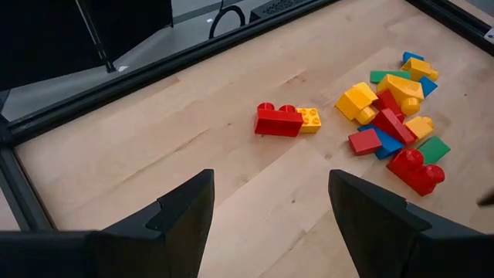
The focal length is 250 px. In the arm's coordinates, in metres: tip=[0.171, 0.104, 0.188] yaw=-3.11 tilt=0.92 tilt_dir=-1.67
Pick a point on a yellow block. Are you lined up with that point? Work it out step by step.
Yellow block: at (310, 120)
Where the gripper would land if lowered straight down: (227, 253)
Error right in the picture ≈ 0.110 m
Error up in the picture ≈ 0.179 m
Picture right, in the arm's axes = (cos(yaw), sin(yaw)) = (cos(-3.11), sin(-3.11)) = (-1.000, -0.032)
Picture up, in the arm's axes = (-sin(yaw), cos(yaw)) = (0.032, -1.000)
Move = error right · picture right + error up · picture up = 0.110 · (-1.000, -0.032) + 0.179 · (0.032, -1.000) = (-0.104, -0.183) m
Goal = tip + move = (0.171, 0.104) + (-0.104, -0.183) = (0.067, -0.079) m
Length of the move = √((-0.104)² + (-0.183)²) = 0.210 m
Lined up (within 0.02 m)? 0.210 ≥ 0.02, so no
